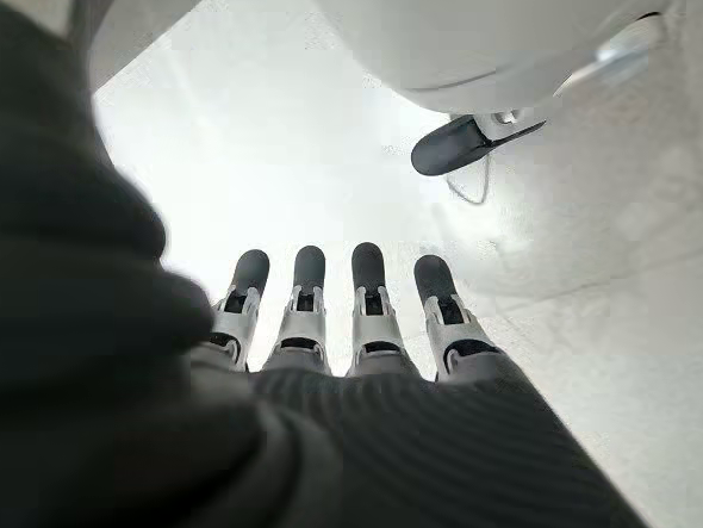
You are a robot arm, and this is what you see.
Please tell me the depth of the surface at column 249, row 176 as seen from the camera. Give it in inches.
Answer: Approximately 16.6 in
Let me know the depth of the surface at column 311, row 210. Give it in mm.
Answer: Approximately 422 mm
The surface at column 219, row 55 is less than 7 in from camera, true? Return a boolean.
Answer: False
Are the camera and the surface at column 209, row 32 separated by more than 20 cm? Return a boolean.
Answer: True
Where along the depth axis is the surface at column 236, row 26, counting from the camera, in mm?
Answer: Approximately 379 mm
